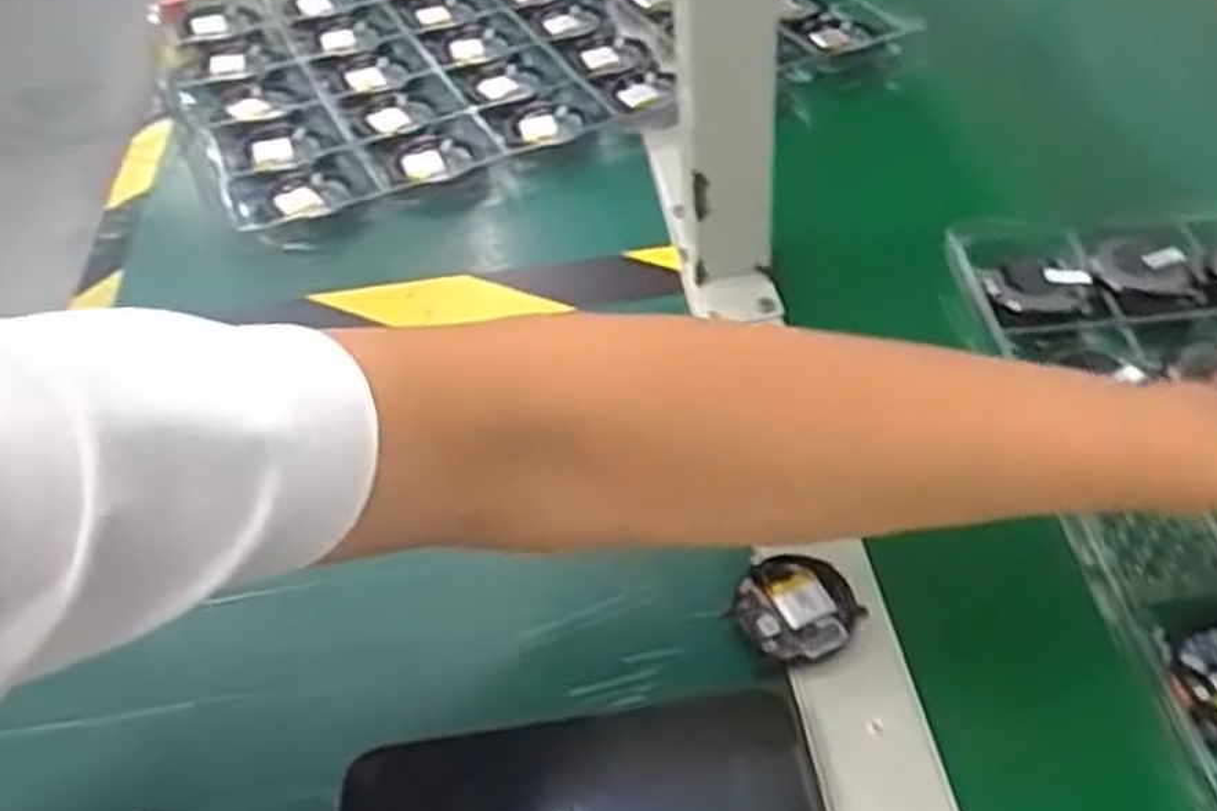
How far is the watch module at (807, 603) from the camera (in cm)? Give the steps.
Edges: (732, 610), (866, 610)
Real span ≈ 4.8 cm
Apparent span = 866 - 732 = 134 px
Focal length ≈ 1090 px
Distance from the camera = focal length · real span / apparent span = 1090 · 4.8 / 134 = 39.0 cm
